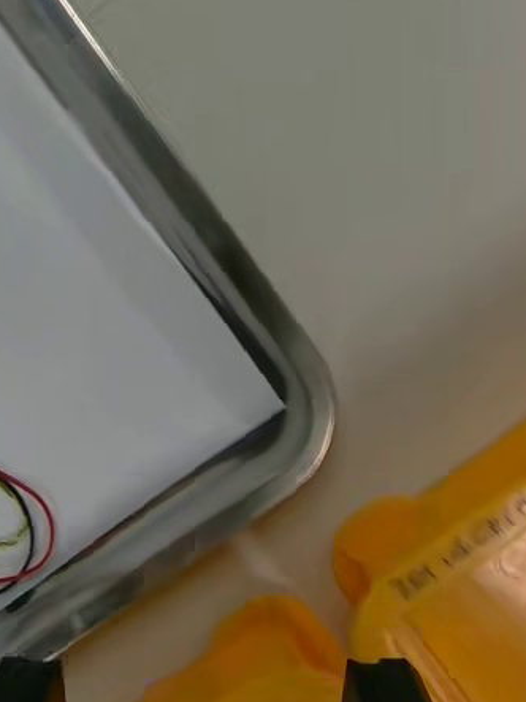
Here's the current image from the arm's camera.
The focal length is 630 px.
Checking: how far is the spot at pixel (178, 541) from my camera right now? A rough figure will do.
Around 240 mm
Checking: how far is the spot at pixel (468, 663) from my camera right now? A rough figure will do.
Around 284 mm
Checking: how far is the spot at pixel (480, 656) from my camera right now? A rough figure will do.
Around 285 mm
